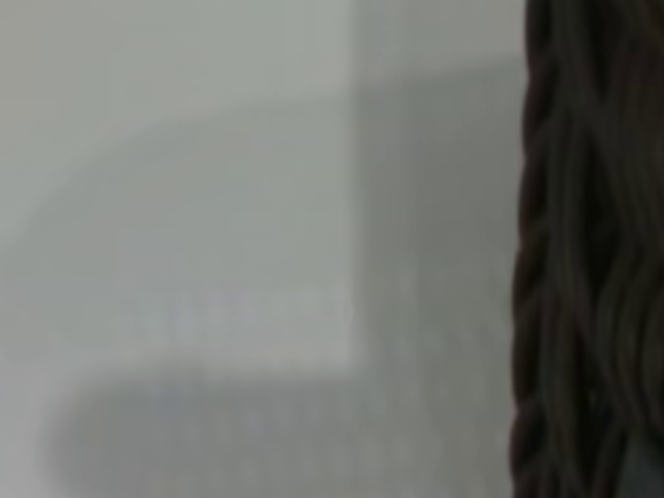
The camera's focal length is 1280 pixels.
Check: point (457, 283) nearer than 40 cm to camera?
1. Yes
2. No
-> 1. Yes
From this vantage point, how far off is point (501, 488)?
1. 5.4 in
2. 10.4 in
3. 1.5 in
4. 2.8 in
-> 2. 10.4 in
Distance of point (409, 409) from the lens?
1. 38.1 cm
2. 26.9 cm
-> 2. 26.9 cm
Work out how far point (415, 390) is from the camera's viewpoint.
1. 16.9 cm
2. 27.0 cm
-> 2. 27.0 cm
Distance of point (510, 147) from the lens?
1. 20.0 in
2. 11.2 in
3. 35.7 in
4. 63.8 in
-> 2. 11.2 in
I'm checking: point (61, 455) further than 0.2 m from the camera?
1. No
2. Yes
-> 2. Yes
